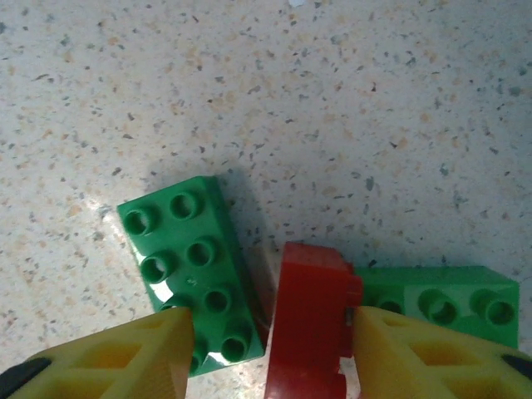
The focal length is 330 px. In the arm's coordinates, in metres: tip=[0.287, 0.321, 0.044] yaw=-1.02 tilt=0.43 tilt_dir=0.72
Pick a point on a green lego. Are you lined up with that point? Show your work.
Green lego: pixel (178, 226)
Spot straight below the gripper: (272, 323)
Offset right in the image ~ -0.031 m
Offset up in the image ~ 0.026 m
Image right, in the arm's axes = (cos(yaw), sin(yaw)) = (cos(-1.02), sin(-1.02)) = (0.523, -0.852)
Image up, in the arm's axes = (-sin(yaw), cos(yaw)) = (0.852, 0.523)
Move = offset right * image right + offset up * image up = -0.031 * (0.523, -0.852) + 0.026 * (0.852, 0.523) = (0.006, 0.040) m
Goal = tip + move = (0.287, 0.321) + (0.006, 0.040) = (0.293, 0.361) m
Length of the move = sqrt(0.006**2 + 0.040**2) = 0.040 m
Lined up (within 0.02 m)? 0.040 >= 0.02, so no
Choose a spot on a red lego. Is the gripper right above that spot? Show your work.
Red lego: pixel (318, 284)
Spot straight below the gripper: (272, 323)
Offset right in the image ~ 0.013 m
Offset up in the image ~ 0.010 m
Image right, in the arm's axes = (cos(yaw), sin(yaw)) = (cos(-1.02), sin(-1.02)) = (0.523, -0.852)
Image up, in the arm's axes = (-sin(yaw), cos(yaw)) = (0.852, 0.523)
Move = offset right * image right + offset up * image up = 0.013 * (0.523, -0.852) + 0.010 * (0.852, 0.523) = (0.015, -0.006) m
Goal = tip + move = (0.287, 0.321) + (0.015, -0.006) = (0.302, 0.315) m
Length of the move = sqrt(0.015**2 + (-0.006)**2) = 0.016 m
Lined up (within 0.02 m)? 0.016 < 0.02, so yes
